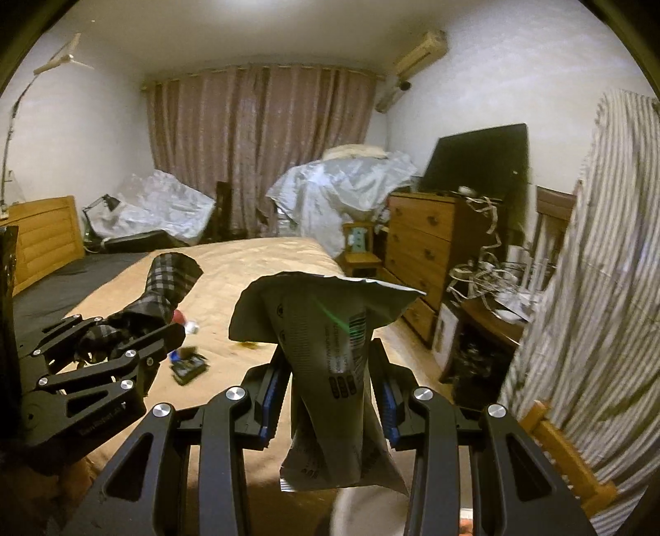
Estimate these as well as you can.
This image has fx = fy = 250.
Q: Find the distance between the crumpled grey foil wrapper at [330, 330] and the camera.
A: 0.091 meters
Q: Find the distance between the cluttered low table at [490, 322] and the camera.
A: 0.754 meters
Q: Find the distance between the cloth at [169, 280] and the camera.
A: 0.162 meters
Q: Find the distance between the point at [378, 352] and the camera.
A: 0.102 meters
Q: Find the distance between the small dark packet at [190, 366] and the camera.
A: 0.391 meters
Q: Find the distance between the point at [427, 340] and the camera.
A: 1.295 meters
